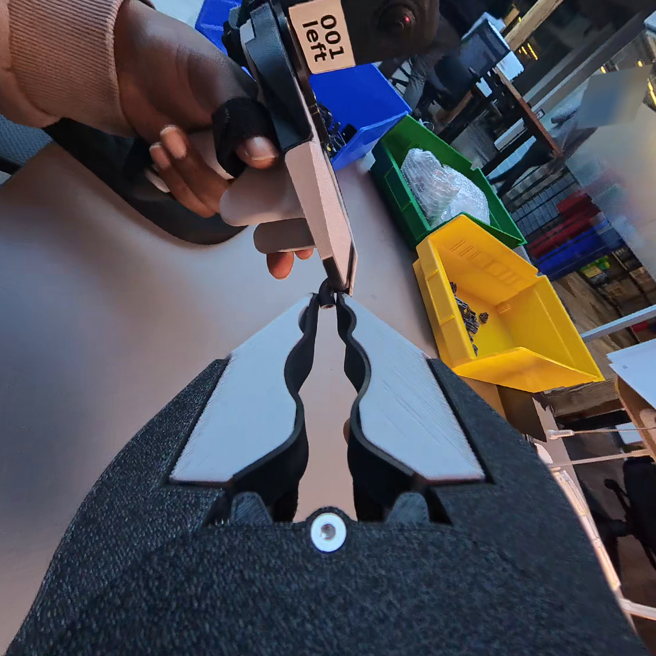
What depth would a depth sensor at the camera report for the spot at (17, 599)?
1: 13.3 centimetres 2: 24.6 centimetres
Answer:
1: 13.3 centimetres
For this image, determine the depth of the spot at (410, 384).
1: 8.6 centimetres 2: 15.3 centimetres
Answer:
1: 8.6 centimetres
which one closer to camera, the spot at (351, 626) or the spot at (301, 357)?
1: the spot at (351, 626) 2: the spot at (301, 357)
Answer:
1: the spot at (351, 626)
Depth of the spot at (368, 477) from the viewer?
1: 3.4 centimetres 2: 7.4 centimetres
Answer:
2: 7.4 centimetres
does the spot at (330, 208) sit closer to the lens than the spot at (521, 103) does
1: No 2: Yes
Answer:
2: Yes
